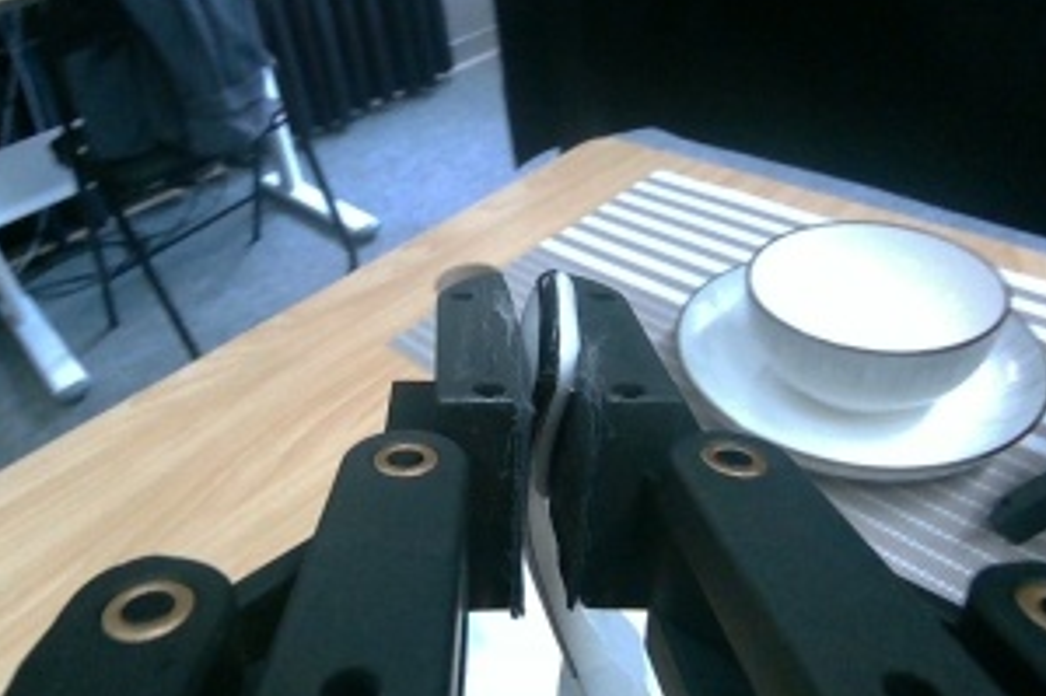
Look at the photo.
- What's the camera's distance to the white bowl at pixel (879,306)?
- 0.407 m
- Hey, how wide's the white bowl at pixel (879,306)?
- 0.109 m
